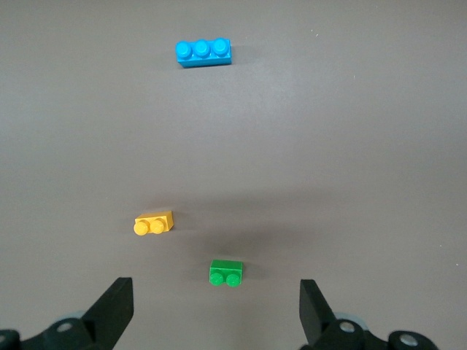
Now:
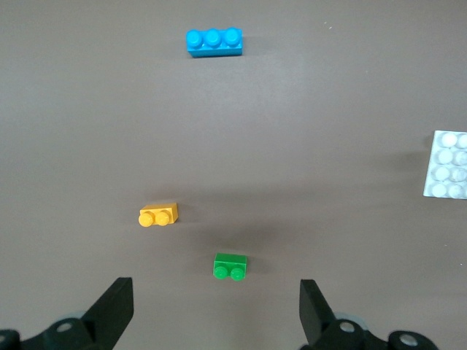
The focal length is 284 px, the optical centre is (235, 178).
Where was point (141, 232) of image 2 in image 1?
[136, 240]
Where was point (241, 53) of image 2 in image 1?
[230, 62]
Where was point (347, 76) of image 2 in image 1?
[335, 82]
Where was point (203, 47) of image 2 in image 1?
[192, 58]
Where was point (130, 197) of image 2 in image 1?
[126, 206]
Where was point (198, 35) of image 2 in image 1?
[187, 46]
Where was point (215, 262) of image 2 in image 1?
[211, 269]
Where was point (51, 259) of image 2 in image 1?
[49, 270]
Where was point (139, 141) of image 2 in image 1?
[132, 151]
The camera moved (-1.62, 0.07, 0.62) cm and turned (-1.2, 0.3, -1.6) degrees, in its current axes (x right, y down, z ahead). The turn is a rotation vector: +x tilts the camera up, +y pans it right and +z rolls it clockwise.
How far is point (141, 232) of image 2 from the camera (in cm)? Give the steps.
Same point in image 1: (136, 240)
Lens distortion: small
With the camera's turn undone = (136, 240) rotated by (1.2, -0.3, 1.6) degrees = (133, 231)
Parallax in x = 133 - 141 = -8 px, too small to triangulate
Estimated depth ≈ 57.7 cm
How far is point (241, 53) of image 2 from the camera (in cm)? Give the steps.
Same point in image 1: (230, 62)
Lens distortion: small
With the camera's turn undone = (230, 62) rotated by (1.2, -0.3, 1.6) degrees = (232, 55)
Parallax in x = 232 - 241 = -9 px, too small to triangulate
Estimated depth ≈ 50.6 cm
